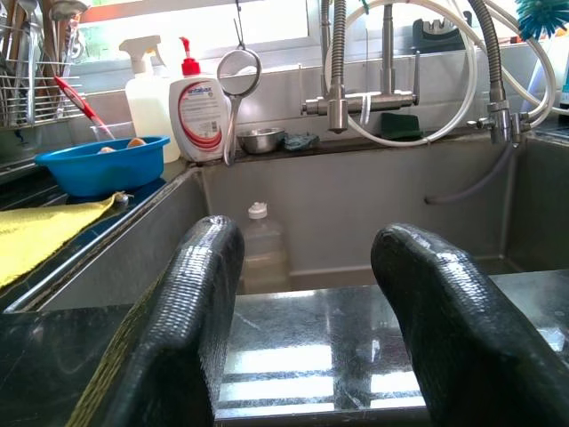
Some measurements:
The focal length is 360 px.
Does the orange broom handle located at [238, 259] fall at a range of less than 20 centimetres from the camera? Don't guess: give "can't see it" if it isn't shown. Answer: can't see it
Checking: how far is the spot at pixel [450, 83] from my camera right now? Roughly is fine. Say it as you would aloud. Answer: Fifty-nine centimetres.
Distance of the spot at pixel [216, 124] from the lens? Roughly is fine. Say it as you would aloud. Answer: Fifty-six centimetres.
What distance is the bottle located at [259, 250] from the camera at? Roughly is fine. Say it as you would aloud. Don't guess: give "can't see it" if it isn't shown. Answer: Fifty-five centimetres.
